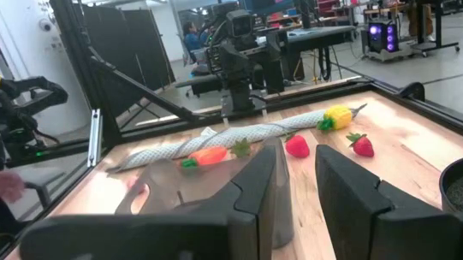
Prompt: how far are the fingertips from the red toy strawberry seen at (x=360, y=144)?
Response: around 381 millimeters

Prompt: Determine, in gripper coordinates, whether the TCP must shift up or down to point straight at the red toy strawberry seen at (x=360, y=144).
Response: down

